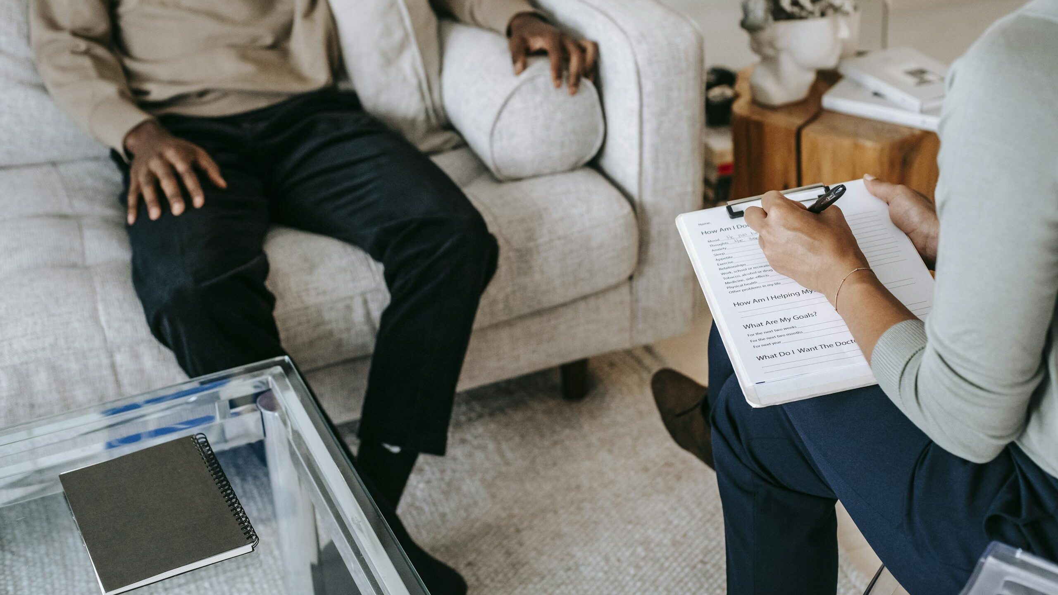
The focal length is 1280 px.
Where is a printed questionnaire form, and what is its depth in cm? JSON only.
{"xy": [794, 313], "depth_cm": 130.3}
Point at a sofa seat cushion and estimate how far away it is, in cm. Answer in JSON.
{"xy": [526, 281], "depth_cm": 180.9}
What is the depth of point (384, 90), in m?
2.012
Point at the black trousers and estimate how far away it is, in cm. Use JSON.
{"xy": [341, 203], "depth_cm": 179.3}
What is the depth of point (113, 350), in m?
1.631
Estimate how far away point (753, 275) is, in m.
1.337
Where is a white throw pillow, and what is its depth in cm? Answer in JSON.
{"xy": [515, 108], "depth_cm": 187.7}
